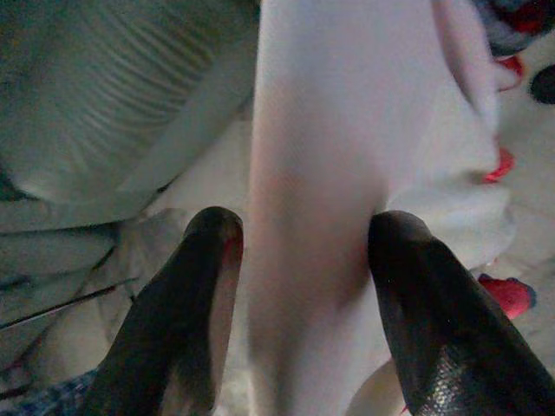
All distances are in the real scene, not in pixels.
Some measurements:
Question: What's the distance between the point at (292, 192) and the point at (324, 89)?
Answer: around 2.2 cm

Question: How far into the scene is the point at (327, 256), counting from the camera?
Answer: around 7.7 cm

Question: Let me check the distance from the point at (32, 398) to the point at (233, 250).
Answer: around 44.7 cm

